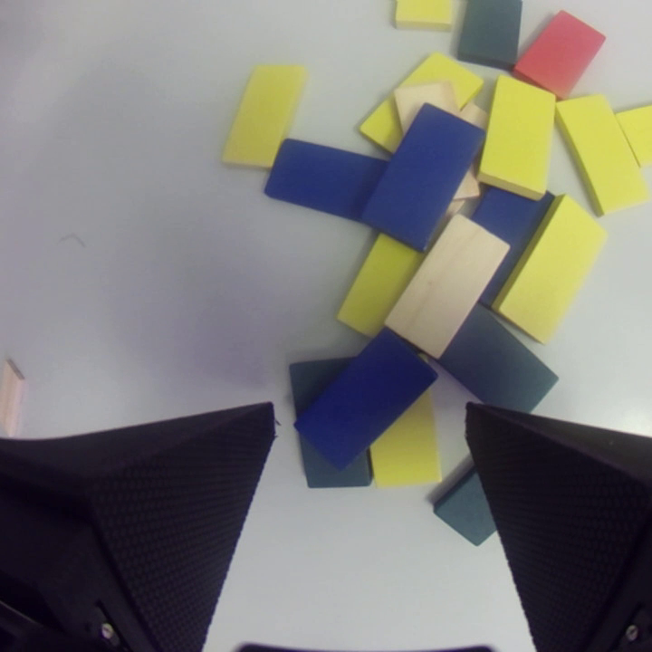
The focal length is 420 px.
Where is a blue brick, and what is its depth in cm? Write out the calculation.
Pixel: (364, 397)
Edges: (340, 373), (390, 425)
Span in pixels = sqrt((390 - 340)^2 + (425 - 373)^2) = 72 px
True span: about 2.1 cm
Distance = focal length * true span / span in pixels = 420 * 2.1 / 72 = 12.2 cm
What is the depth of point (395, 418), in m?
0.118
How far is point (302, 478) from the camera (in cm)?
13.2
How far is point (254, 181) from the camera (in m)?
0.138
